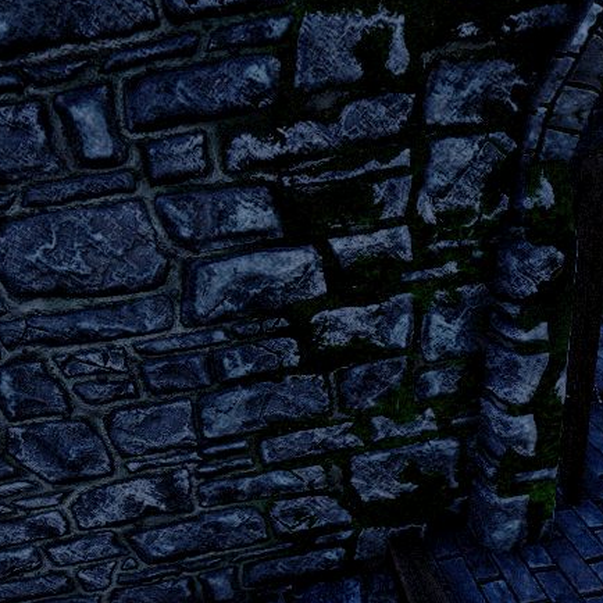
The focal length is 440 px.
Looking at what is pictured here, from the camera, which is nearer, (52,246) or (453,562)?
(52,246)

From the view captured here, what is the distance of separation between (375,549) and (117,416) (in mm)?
2242

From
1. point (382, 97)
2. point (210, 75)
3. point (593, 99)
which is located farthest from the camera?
point (593, 99)

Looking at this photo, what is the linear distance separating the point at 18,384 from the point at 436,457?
2.81 metres

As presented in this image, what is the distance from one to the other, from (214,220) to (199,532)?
232 cm

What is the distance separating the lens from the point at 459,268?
276cm

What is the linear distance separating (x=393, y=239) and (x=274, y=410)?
1.32 metres

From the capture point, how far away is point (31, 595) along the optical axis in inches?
131

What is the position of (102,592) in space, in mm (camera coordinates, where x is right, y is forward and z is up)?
(-1507, 3433, -2151)

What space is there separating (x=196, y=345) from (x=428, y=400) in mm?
1580

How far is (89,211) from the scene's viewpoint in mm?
2185

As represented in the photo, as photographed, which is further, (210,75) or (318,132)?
(318,132)

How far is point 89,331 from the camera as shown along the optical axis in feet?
8.16

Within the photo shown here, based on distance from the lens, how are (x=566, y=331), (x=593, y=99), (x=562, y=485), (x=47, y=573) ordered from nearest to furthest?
(x=593, y=99) → (x=566, y=331) → (x=47, y=573) → (x=562, y=485)

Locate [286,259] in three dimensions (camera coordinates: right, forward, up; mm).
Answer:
(-93, 2520, 249)

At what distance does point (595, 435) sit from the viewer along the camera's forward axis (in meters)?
4.45

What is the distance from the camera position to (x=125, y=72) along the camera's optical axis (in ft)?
6.33

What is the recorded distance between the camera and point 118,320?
249 cm

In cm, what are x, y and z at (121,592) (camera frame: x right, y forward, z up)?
(-137, 347, -216)

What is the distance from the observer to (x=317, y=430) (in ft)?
10.2

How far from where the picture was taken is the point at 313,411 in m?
3.03

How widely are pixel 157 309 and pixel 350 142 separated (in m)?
1.41

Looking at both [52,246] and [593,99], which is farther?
[593,99]
